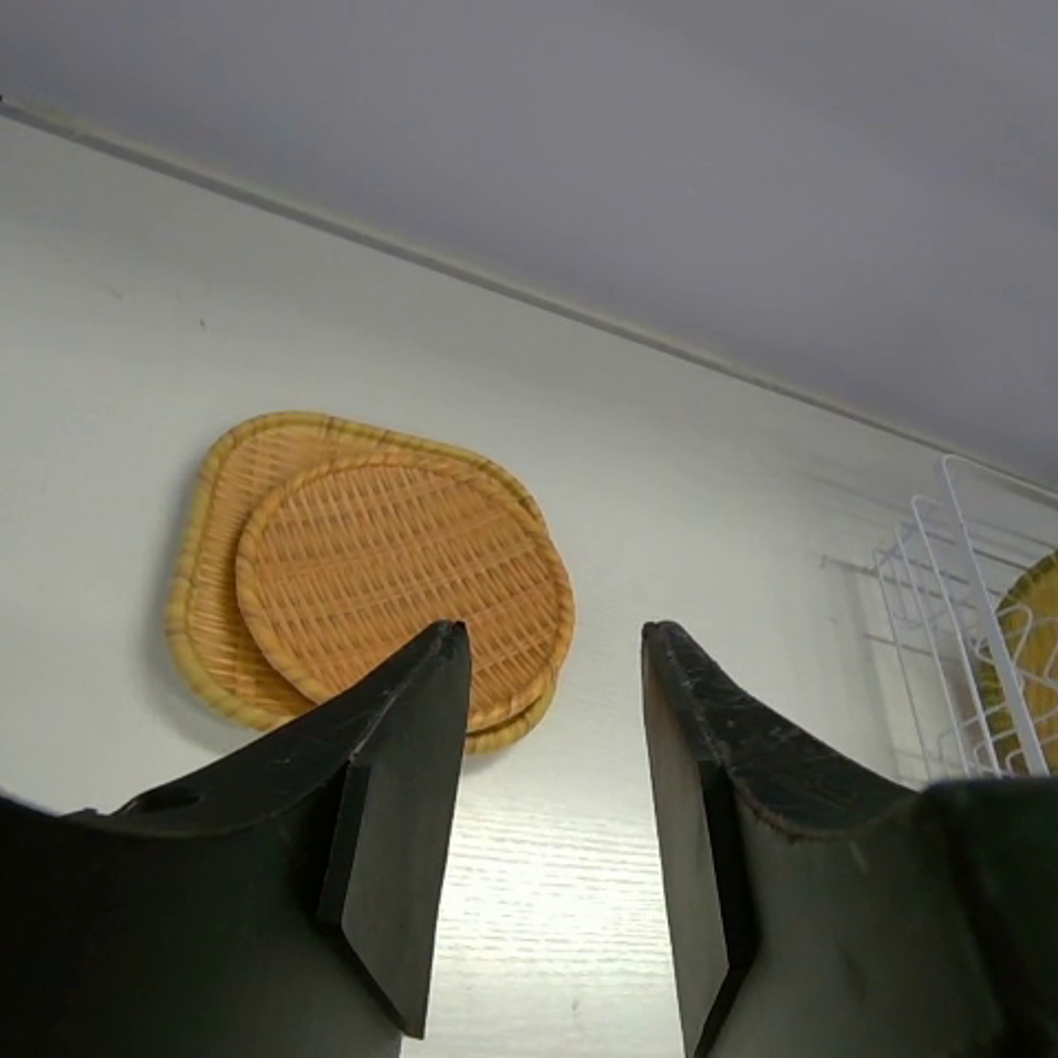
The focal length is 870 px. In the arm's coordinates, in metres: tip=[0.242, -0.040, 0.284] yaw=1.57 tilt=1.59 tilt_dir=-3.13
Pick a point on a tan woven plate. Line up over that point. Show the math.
Tan woven plate: at (371, 549)
Spot straight below the gripper: (294, 981)
Offset right in the picture: about -0.005 m (as if seen from straight overhead; perspective puts the point's pixel right of the landing spot)
Offset up in the picture: about 0.200 m
Picture right, in the arm's axes = (cos(yaw), sin(yaw)) = (cos(1.57), sin(1.57)) = (0.001, 1.000)
Picture up, in the arm's axes = (-sin(yaw), cos(yaw)) = (-1.000, 0.001)
Move = offset right * picture right + offset up * picture up = -0.005 * (0.001, 1.000) + 0.200 * (-1.000, 0.001) = (-0.200, -0.005) m
Target = tip + move = (0.242, -0.040) + (-0.200, -0.005) = (0.042, -0.045) m
Distance to move = sqrt((-0.200)^2 + (-0.005)^2) = 0.200 m
Lined up already (within 0.02 m)? 0.200 >= 0.02, so no
